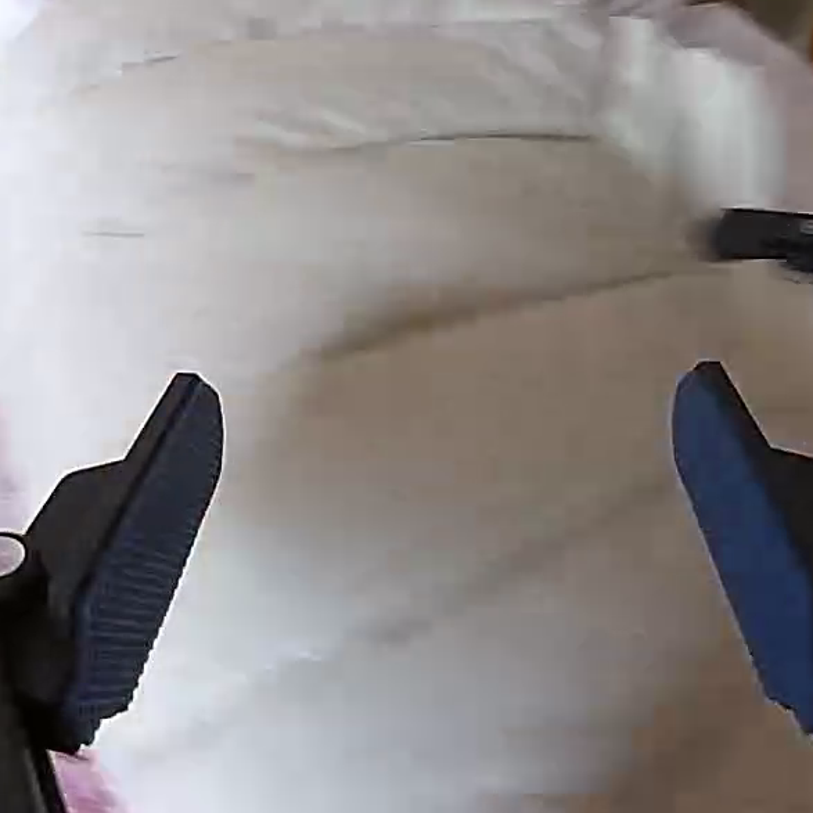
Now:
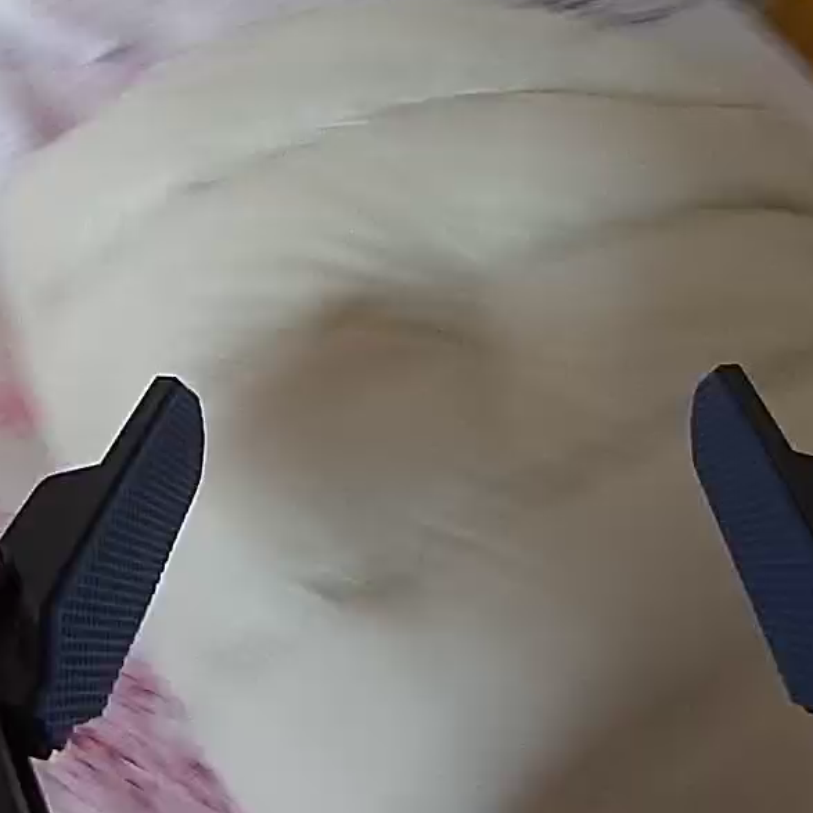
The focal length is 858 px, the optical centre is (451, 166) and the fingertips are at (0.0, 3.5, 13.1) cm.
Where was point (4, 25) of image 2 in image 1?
[39, 103]
